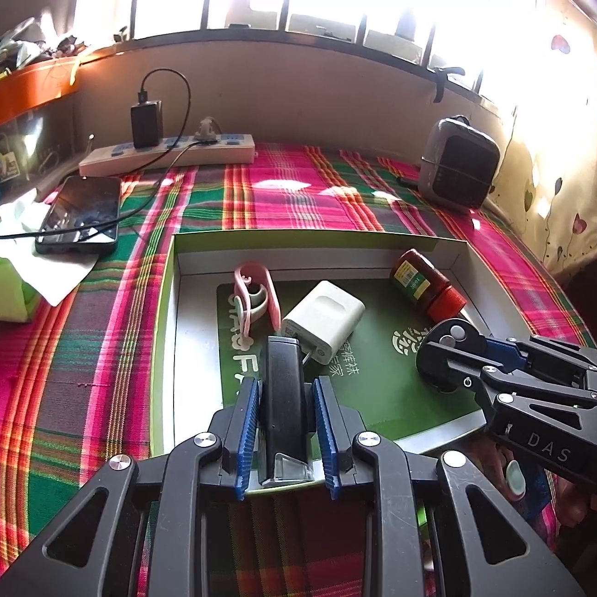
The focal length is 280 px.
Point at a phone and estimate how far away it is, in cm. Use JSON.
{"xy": [79, 216], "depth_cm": 19.6}
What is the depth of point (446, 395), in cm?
15.0
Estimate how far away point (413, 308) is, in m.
0.195
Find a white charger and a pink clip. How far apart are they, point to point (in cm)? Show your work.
White charger: at (324, 321), depth ≈ 15.0 cm
Pink clip: at (253, 294), depth ≈ 17.3 cm
Offset in the image plane ≈ 4.3 cm
Depth offset = 17.3 − 15.0 = 2.3 cm
Straight-line distance = √(offset in the image plane² + depth offset²) = √(4.3² + 2.3²) = 4.9 cm
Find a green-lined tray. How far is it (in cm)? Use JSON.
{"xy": [164, 349], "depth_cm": 12.4}
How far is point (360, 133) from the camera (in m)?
0.450
